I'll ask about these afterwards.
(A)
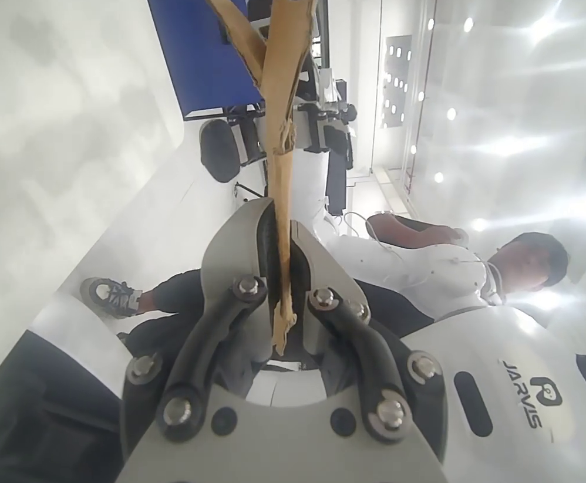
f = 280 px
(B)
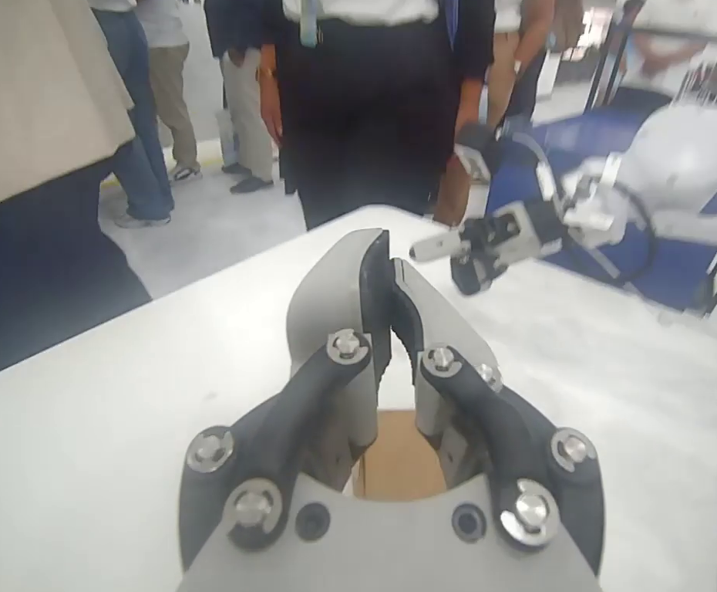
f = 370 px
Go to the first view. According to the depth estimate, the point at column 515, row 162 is 435 cm from the camera.
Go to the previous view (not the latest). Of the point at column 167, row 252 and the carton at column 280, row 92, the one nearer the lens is the carton at column 280, row 92.
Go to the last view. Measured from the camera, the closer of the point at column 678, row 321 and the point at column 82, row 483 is the point at column 82, row 483.
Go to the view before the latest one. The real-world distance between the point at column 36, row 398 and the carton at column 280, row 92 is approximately 87 cm.
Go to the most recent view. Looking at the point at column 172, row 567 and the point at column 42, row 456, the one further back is the point at column 42, row 456.
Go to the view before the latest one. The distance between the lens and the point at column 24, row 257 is 23 cm.
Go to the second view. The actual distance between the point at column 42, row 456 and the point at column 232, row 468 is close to 36 cm.
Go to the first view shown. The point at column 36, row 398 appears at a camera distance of 60 cm.
